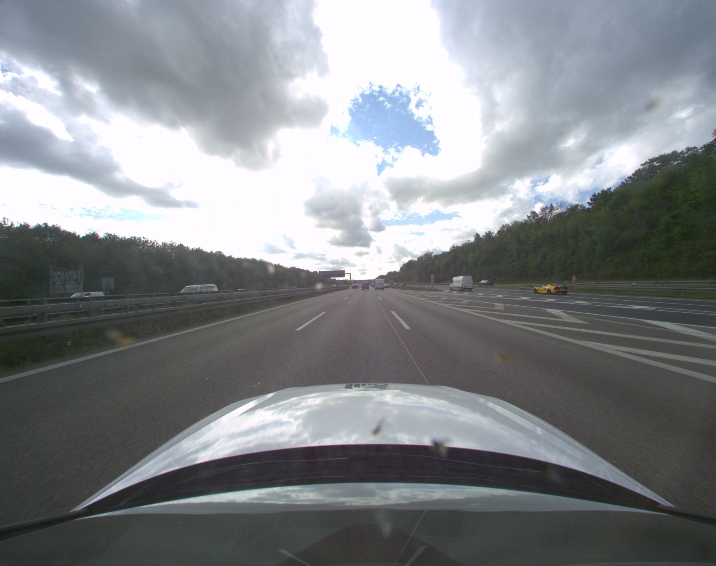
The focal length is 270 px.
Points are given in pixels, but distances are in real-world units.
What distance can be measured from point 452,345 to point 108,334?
10284 millimetres

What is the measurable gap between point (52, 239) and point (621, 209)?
12383cm

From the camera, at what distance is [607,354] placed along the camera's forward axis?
554 cm

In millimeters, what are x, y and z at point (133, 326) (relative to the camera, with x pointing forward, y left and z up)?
(9606, 8213, -1582)

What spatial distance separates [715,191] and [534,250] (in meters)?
29.0

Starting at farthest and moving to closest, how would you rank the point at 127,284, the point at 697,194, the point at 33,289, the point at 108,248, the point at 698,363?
the point at 127,284 → the point at 108,248 → the point at 33,289 → the point at 697,194 → the point at 698,363

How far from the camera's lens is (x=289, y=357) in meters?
5.69

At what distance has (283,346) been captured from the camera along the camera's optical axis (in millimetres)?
6642

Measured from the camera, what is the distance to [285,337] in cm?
792

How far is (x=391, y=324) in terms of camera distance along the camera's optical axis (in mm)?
10186

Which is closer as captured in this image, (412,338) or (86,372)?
(86,372)

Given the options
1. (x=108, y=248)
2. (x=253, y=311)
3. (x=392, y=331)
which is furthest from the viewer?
(x=108, y=248)

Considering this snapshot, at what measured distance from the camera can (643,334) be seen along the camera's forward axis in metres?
7.49

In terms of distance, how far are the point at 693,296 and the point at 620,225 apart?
38347 mm

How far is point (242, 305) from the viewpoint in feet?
58.0

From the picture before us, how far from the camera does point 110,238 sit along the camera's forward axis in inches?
2950

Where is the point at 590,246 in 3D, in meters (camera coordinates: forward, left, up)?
(48.69, -41.37, 6.16)

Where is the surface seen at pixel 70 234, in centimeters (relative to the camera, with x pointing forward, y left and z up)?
(6106, 6658, 1053)

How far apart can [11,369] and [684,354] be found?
13.4 metres

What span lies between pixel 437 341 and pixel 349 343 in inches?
89.7

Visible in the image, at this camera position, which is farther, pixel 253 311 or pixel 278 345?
pixel 253 311

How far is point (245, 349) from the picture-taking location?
6.47 meters

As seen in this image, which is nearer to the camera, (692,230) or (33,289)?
(692,230)
